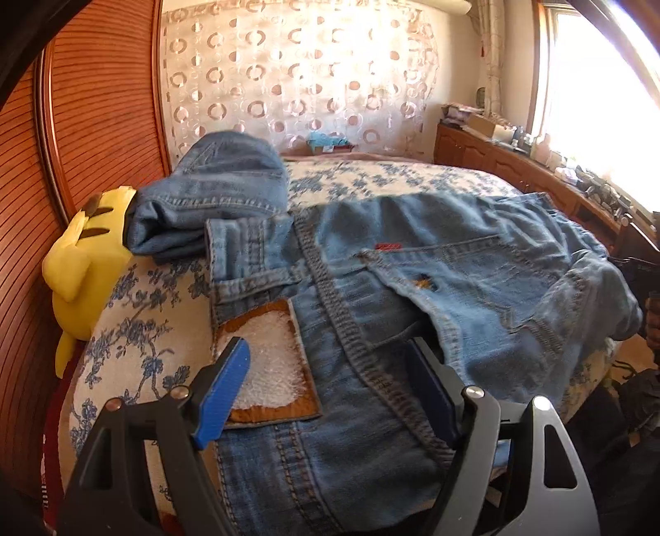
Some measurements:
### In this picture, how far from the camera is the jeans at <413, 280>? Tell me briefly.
The depth is 15.9 centimeters.

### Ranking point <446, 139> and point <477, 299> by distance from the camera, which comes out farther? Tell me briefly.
My answer is point <446, 139>.

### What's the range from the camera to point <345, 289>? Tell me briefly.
Close to 15.3 centimeters.

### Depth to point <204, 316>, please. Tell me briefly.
Roughly 16.8 centimeters.

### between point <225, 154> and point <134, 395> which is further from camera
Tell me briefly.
Point <225, 154> is further away.

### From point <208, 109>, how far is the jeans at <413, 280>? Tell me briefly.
Straight line: 213.1 centimeters.

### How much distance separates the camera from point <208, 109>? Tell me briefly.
About 152.3 centimeters from the camera.

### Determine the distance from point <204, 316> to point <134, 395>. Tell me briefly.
roughly 8.0 centimeters

